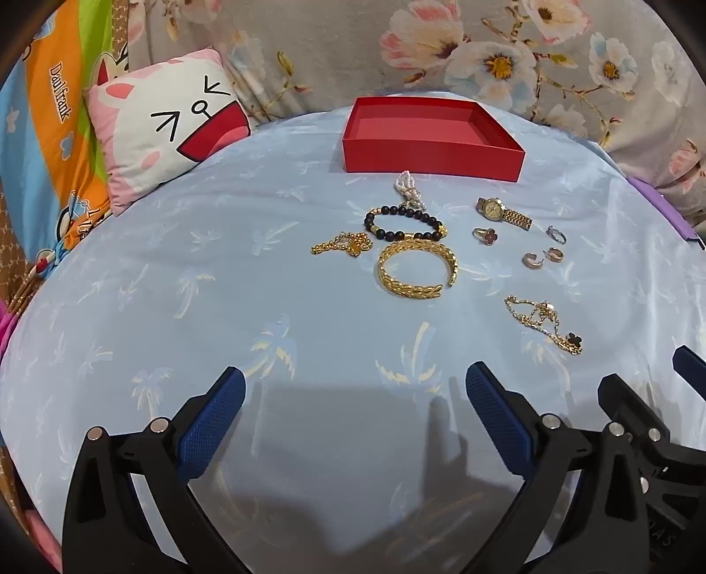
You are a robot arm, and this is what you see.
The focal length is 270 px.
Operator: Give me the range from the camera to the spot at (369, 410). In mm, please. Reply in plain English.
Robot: Around 126 millimeters.
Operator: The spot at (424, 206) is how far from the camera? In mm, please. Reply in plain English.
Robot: It's 256 millimeters away.
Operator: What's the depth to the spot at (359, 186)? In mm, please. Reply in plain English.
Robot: That's 301 millimeters.
